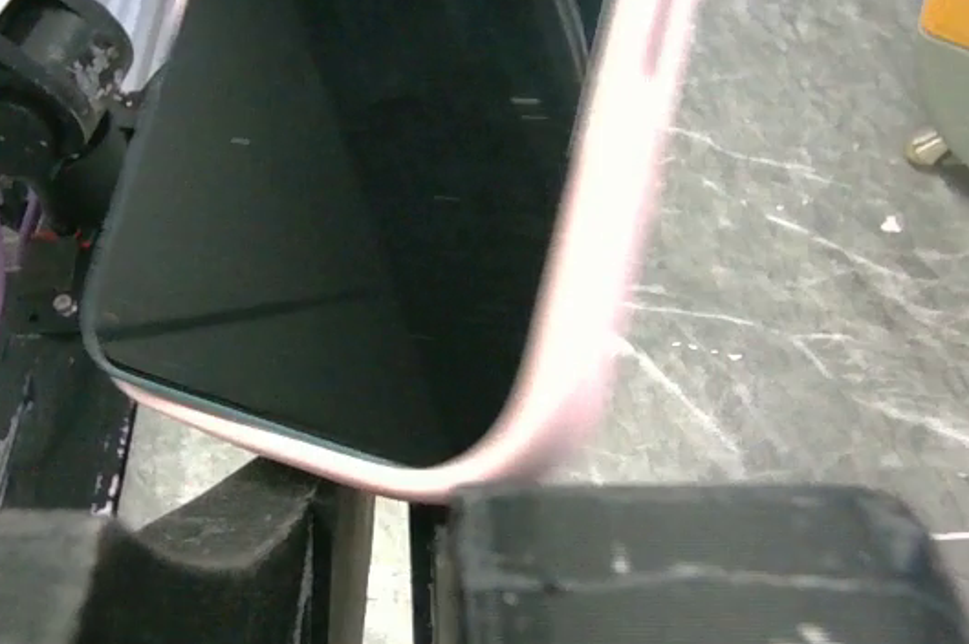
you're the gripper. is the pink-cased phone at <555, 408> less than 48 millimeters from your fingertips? No.
